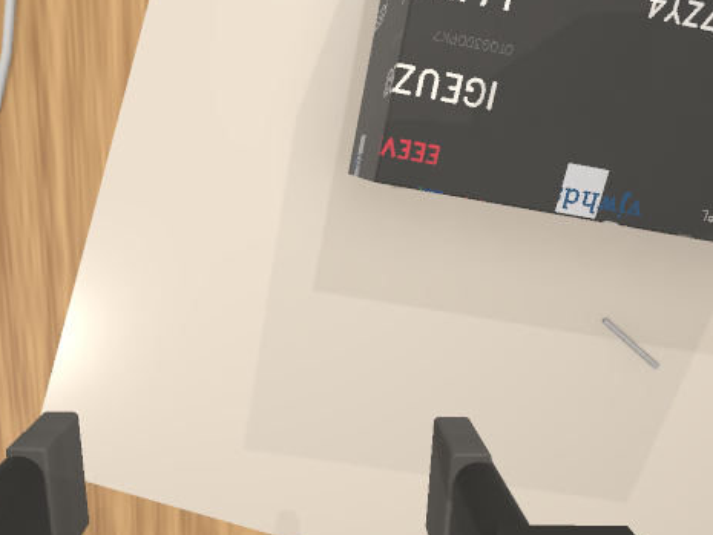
the surface at 433,410–the box @ 594,77 distance: 180 millimeters
range to the box @ 594,77: 184 millimeters
the surface at 433,410 farther than the surface at 391,19 by: 91 millimeters
